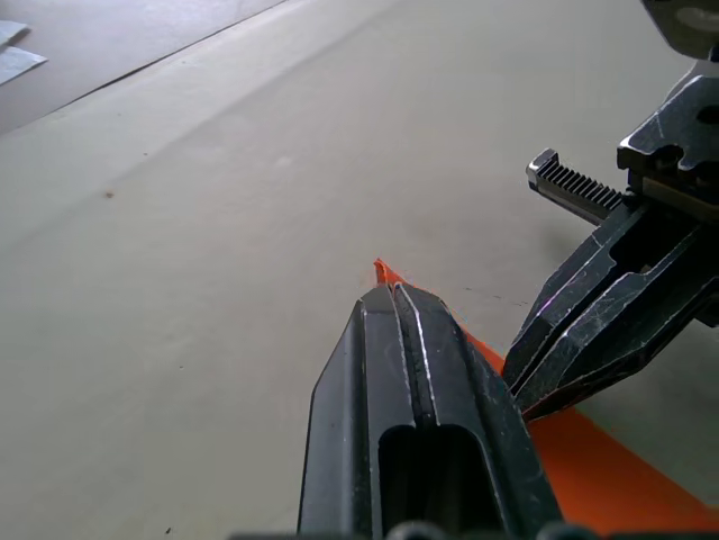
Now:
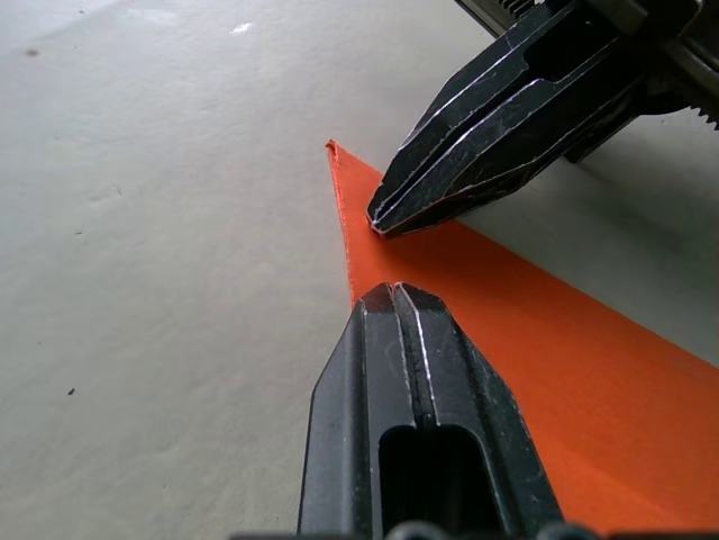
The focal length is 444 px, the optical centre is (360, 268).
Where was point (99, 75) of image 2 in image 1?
[164, 214]
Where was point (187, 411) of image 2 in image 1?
out of view
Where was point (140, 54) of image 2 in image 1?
[197, 191]
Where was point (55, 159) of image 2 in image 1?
[136, 298]
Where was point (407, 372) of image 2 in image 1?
on the gripper
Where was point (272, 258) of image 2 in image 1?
hidden
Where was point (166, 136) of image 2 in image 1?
[227, 273]
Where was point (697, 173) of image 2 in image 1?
hidden
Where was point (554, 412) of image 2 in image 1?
out of view
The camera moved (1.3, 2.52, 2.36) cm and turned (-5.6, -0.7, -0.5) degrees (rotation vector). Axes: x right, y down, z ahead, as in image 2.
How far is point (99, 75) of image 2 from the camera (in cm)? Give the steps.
Same point in image 1: (164, 214)
Lens distortion: small
Without the rotation = (164, 214) rotated by (5.6, 0.7, 0.5) degrees = (168, 168)
Parallax in y = 168 - 75 = 93 px
Pixels from centre = 168 - 268 = -100 px
Depth = (focal length × move down - pixels from centre × move ahead) / parallax = (444 × 2.52 - (-100) × 2.36) / 93 = (1118.88 - (-236)) / 93 = 1354.88 / 93 = 14.6 cm
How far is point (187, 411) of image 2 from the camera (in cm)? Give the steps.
Same point in image 1: out of view, so can't triangulate
Depth ≈ 8.6 cm
